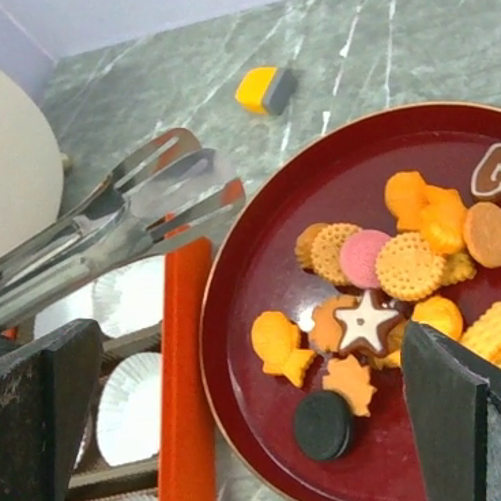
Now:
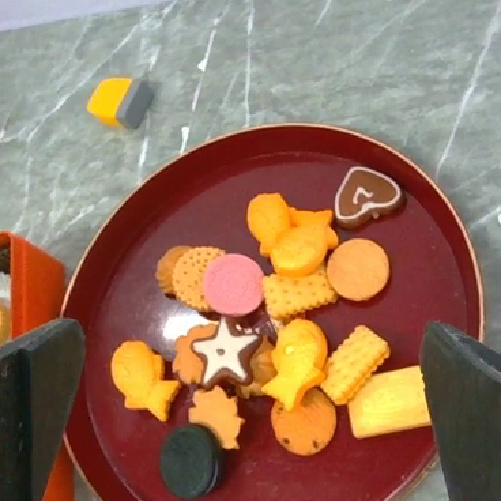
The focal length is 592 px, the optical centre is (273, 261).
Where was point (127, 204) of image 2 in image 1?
[268, 186]
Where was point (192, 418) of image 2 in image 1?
[326, 385]
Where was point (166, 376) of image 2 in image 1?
[302, 345]
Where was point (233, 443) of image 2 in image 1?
[364, 410]
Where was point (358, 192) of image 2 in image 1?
[497, 169]
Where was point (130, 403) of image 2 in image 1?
[267, 369]
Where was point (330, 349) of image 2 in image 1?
[465, 324]
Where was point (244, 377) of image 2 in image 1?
[379, 349]
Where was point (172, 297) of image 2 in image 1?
[310, 271]
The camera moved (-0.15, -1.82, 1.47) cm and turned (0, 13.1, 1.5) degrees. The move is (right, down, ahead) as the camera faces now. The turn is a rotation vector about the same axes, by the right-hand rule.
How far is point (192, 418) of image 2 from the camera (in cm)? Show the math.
Match in image 1: (326, 385)
Lens distortion: small
With the camera's turn undone = (326, 385) rotated by (0, -13.1, -1.5) degrees = (193, 386)
Shift in y = 386 − 418 = -32 px
Pixels from centre = 386 − 261 = 125 px
Depth = (focal length × move down − pixels from centre × move ahead) / shift = (592 × (-1.82) − 125 × 1.47) / (-32) = (-1077.44 − 183.75) / (-32) = -1261.19 / (-32) = 39.4 cm
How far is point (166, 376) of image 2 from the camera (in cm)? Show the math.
Match in image 1: (302, 345)
Lens distortion: small
With the camera's turn undone = (302, 345) rotated by (0, -13.1, -1.5) degrees = (168, 347)
Shift in y = 347 − 376 = -29 px
Pixels from centre = 347 − 261 = 86 px
Depth = (focal length × move down − pixels from centre × move ahead) / shift = (592 × (-1.82) − 86 × 1.47) / (-29) = (-1077.44 − 126.42) / (-29) = -1203.86 / (-29) = 41.5 cm
